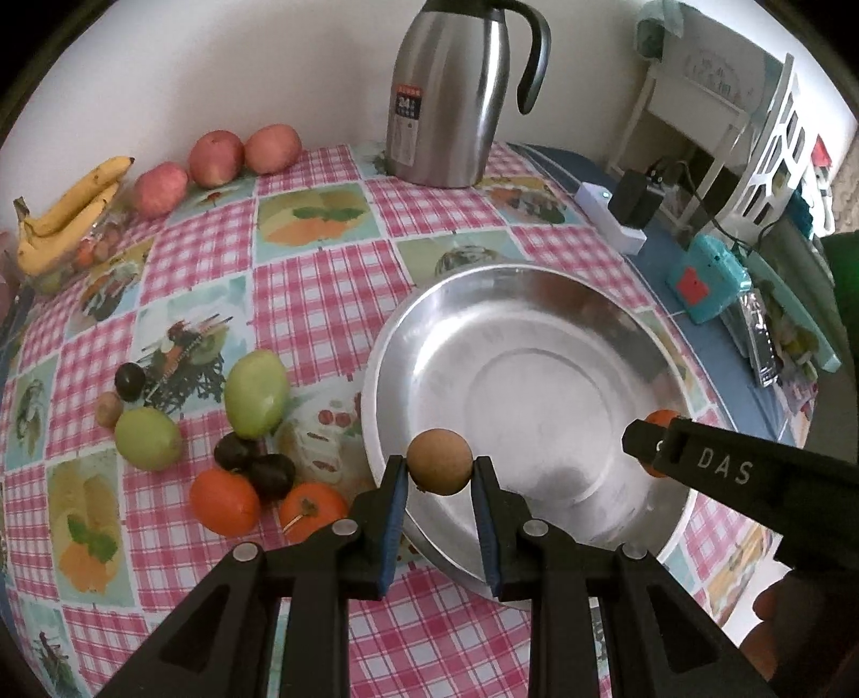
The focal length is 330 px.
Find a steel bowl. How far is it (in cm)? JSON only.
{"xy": [633, 333], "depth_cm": 23.3}
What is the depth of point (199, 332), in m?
0.206
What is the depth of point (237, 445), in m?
0.156
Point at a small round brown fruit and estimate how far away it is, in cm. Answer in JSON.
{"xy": [439, 460], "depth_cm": 11.1}
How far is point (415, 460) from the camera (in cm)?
11.4
